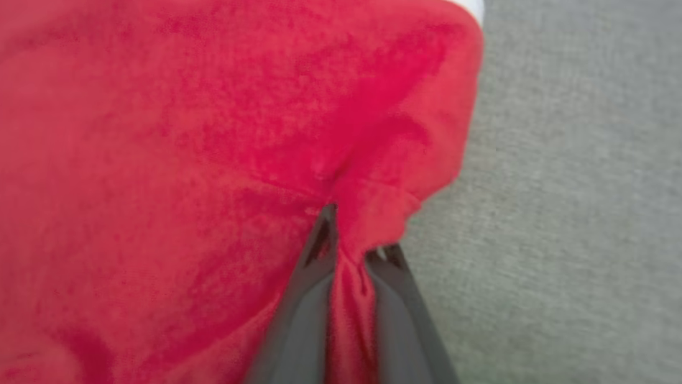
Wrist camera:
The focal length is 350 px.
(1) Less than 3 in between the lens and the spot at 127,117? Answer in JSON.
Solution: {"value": false}
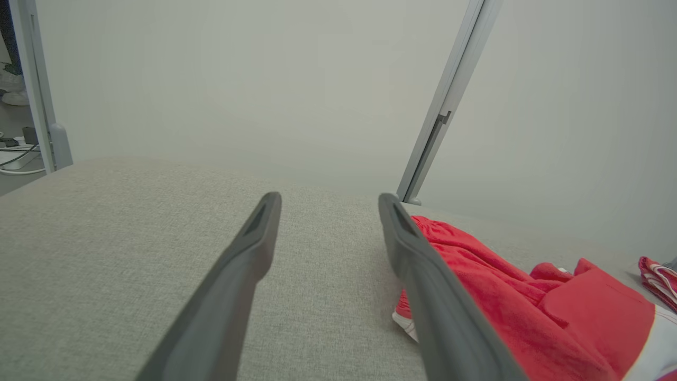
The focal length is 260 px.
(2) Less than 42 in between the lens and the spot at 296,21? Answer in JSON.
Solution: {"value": true}
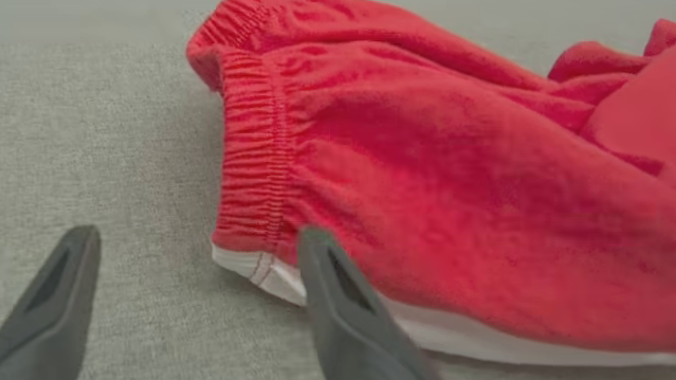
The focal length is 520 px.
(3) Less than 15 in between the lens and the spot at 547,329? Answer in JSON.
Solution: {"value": true}
